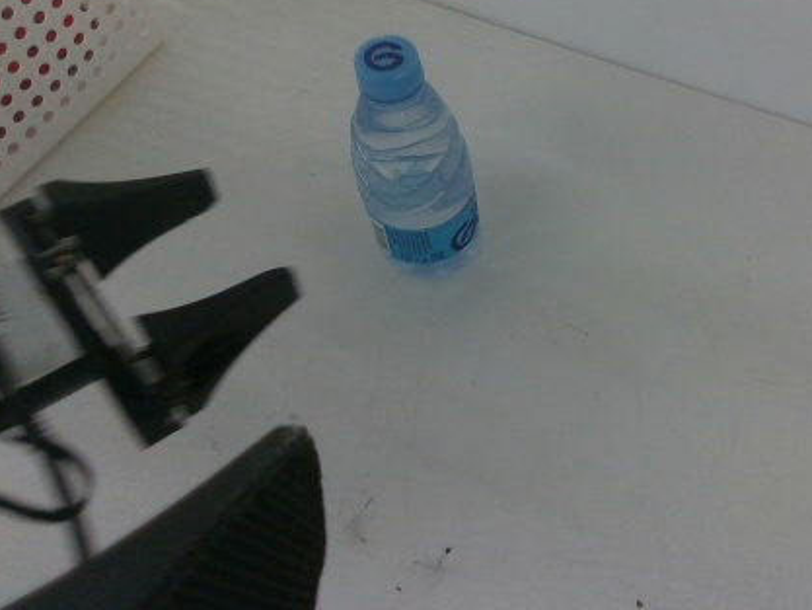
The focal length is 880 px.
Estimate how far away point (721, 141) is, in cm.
62.4
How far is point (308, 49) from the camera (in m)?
0.669
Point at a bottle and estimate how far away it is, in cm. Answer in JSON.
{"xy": [413, 156], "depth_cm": 46.2}
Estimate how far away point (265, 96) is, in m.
0.641
